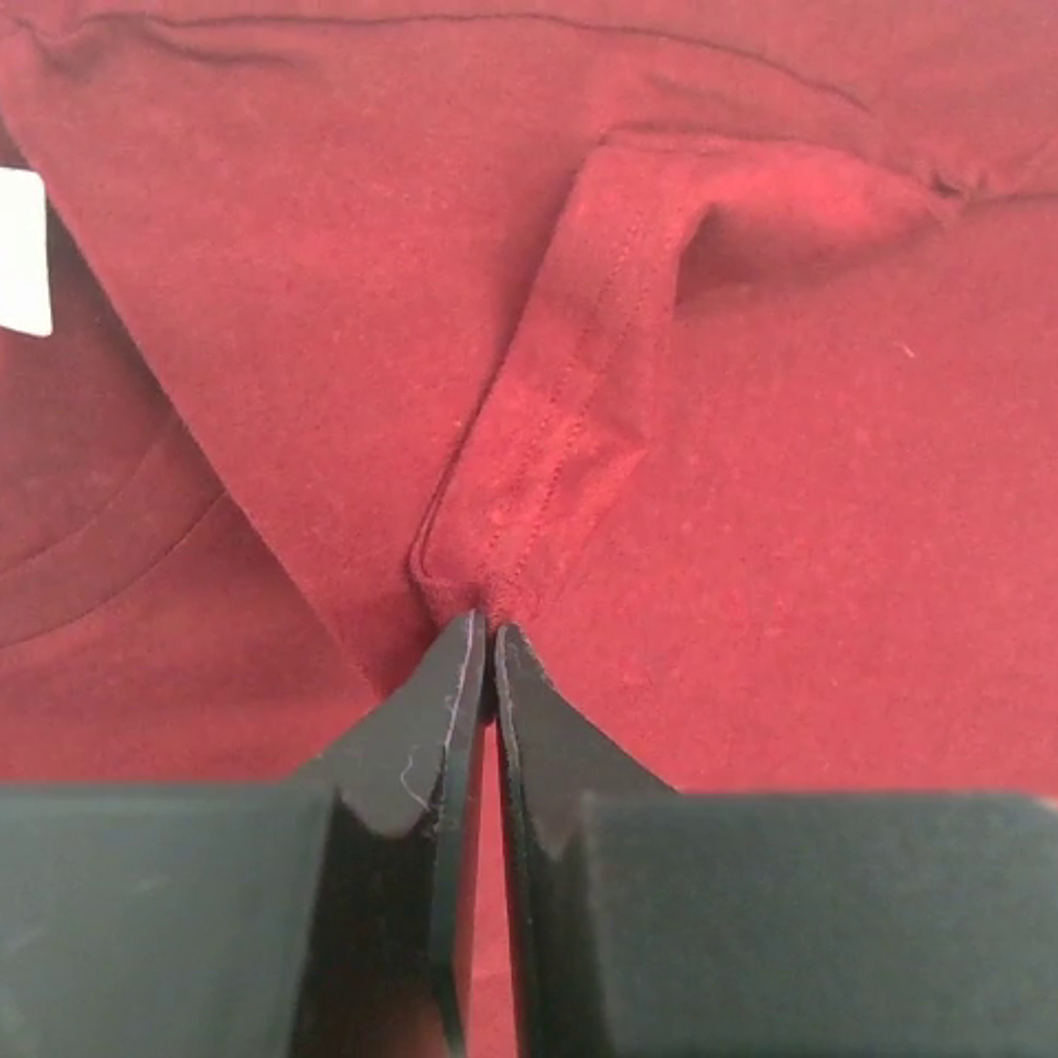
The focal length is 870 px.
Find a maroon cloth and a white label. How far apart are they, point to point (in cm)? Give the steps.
Maroon cloth: at (746, 347), depth: about 22.8 cm
White label: at (7, 192), depth: about 18.4 cm
Difference in the image plane: about 17.3 cm
Depth difference = 22.8 - 18.4 = 4.4 cm
Straight-line distance = sqrt(difference in the image plane^2 + depth difference^2) = sqrt(17.3^2 + 4.4^2) = 17.9 cm
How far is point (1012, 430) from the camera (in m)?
0.249
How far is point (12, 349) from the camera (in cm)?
19.7
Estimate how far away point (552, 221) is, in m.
0.202
